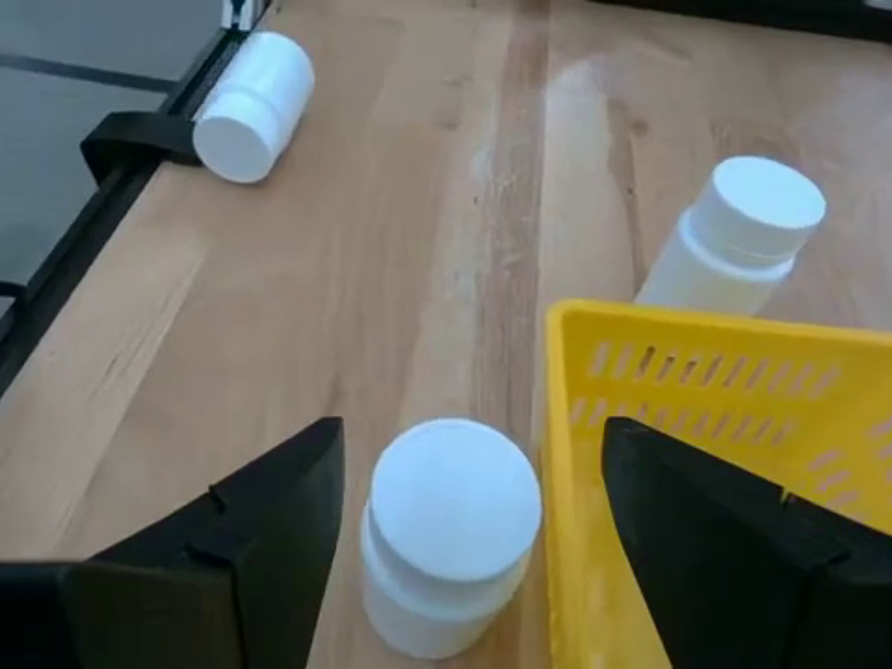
> up or down, gripper frame, gripper line to the bottle at (751, 220), how far
In inches, please.
Up 1.0 in.
> How far is the bottle at (751, 220) in front of your fingers, counting only the direction they point? In inches, please.
About 3.5 in.
> Exercise: find the lateral displacement from the fingertips to the yellow basket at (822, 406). In inches, please.
Right 4.7 in.
> What is the lateral distance, with direction, from the gripper tips to the bottle at (751, 220)? In inches, please.
Right 3.7 in.
